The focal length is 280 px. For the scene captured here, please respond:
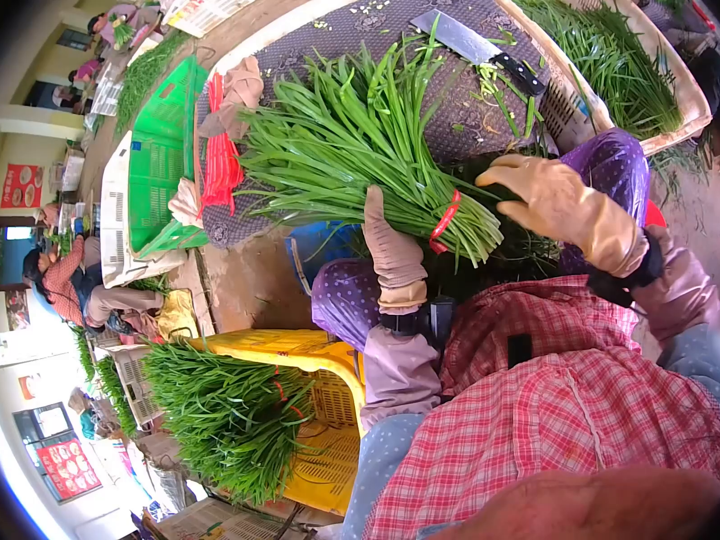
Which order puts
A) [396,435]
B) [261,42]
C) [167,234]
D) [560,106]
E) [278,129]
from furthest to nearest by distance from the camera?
[167,234] → [261,42] → [560,106] → [278,129] → [396,435]

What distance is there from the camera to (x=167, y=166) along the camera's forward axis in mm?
954

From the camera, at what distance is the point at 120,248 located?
1.068 m

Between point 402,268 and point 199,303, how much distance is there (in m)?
1.152

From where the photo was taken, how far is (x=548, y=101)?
454mm

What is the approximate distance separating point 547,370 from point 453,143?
0.331 m

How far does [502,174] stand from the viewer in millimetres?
264

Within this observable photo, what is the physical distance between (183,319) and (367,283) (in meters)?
1.225

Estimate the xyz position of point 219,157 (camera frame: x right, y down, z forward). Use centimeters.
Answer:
(-30.4, -24.0, 50.8)

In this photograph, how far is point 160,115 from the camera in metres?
0.835

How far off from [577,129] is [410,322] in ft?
1.817

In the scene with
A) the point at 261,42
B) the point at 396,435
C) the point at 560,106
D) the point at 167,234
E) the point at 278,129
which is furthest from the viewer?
the point at 167,234

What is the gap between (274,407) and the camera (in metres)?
0.807

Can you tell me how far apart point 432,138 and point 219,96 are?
1.674 ft

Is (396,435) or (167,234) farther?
(167,234)

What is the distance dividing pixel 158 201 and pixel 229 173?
28.41 inches

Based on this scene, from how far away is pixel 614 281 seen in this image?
0.201m

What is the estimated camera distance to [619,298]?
0.207 m

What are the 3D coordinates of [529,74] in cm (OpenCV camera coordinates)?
(27.0, -31.4, 30.0)

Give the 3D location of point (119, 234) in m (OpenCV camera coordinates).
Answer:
(-1.328, -0.182, 1.081)

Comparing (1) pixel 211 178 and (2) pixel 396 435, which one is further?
(1) pixel 211 178

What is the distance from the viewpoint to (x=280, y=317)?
0.956 m

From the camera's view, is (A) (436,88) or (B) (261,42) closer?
(A) (436,88)
